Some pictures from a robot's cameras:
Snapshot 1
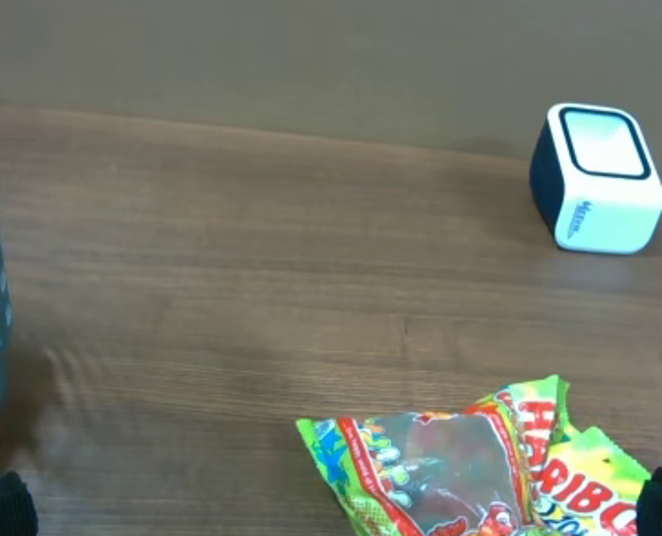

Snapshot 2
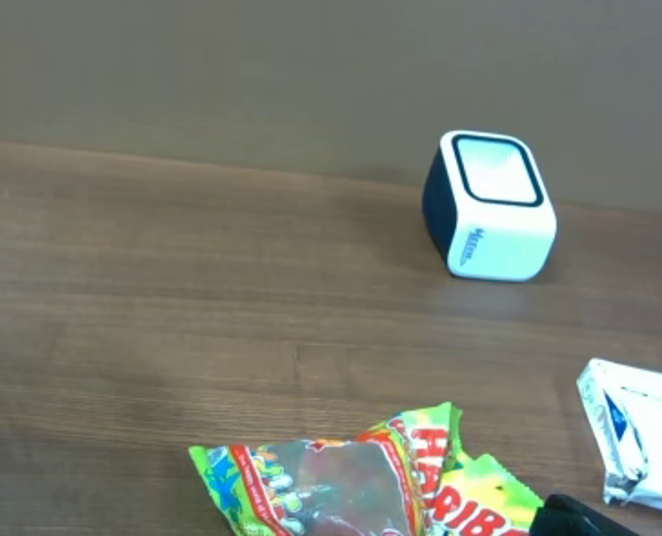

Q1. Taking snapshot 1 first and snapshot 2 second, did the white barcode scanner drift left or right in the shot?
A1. left

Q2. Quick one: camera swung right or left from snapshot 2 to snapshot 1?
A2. left

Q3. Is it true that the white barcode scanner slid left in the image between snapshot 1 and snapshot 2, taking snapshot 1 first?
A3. yes

